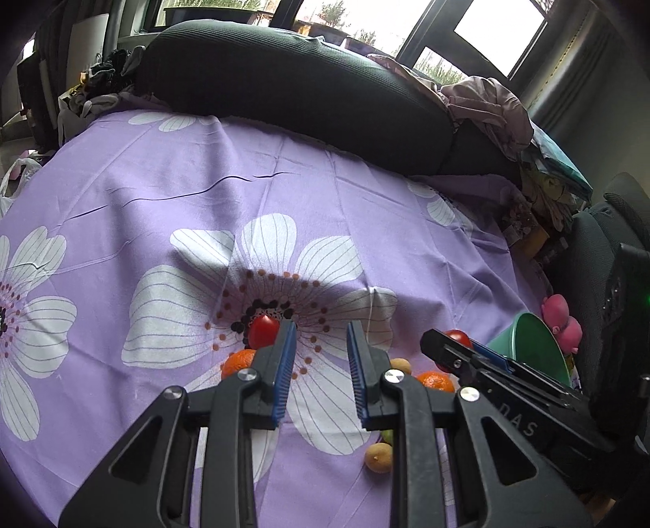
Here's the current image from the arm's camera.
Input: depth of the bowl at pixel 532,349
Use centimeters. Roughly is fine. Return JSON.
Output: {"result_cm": 26}
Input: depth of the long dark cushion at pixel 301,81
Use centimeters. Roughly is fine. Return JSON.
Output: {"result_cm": 38}
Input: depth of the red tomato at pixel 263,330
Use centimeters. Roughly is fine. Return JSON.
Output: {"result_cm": 17}
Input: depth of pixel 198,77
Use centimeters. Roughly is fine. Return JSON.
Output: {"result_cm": 34}
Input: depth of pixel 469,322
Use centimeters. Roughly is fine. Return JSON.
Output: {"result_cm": 30}
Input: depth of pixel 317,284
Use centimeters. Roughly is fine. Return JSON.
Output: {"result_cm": 21}
